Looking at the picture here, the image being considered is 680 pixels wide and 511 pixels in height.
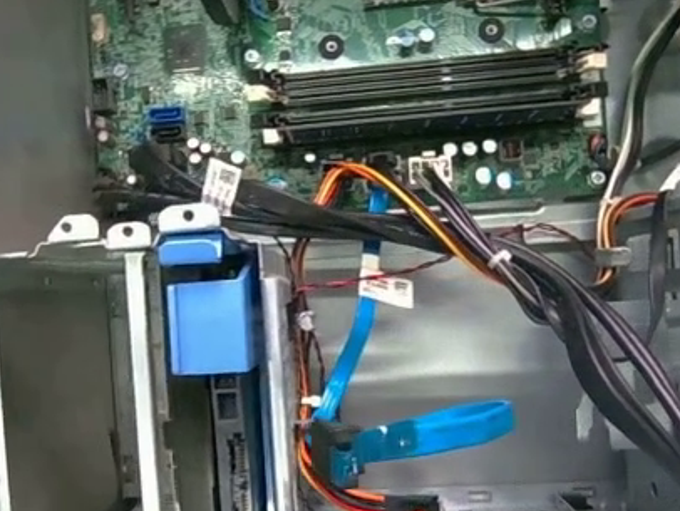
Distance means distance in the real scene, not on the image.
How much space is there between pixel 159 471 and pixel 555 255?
0.730 ft

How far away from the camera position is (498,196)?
32.8 centimetres

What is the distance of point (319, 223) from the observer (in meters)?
0.266

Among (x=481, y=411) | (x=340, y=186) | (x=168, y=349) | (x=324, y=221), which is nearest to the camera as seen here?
(x=168, y=349)

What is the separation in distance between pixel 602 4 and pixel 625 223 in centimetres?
11.1

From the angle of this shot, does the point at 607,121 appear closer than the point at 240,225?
No

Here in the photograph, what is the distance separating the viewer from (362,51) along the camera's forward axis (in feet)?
1.088

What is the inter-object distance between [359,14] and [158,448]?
9.20 inches

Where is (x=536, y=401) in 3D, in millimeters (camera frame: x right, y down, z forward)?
(98, 74, 340)

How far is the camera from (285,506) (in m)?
0.192

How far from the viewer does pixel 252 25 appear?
1.091 ft

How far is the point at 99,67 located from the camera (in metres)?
0.330

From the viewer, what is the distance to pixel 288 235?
0.886 ft

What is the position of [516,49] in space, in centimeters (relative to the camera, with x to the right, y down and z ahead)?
(8.2, -9.6, 33.1)

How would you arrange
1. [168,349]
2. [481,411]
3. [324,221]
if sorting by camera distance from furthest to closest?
[324,221] → [481,411] → [168,349]

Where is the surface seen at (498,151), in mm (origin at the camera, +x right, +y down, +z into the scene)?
(73, -48, 326)

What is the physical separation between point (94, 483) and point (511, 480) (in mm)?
206

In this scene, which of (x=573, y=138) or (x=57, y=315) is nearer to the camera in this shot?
(x=57, y=315)

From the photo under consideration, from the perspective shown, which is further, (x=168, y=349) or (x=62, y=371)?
(x=62, y=371)

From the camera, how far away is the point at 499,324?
0.343 m

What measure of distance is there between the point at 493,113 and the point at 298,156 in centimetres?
9.0

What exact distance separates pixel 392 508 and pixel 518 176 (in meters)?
0.186

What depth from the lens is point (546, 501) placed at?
331mm
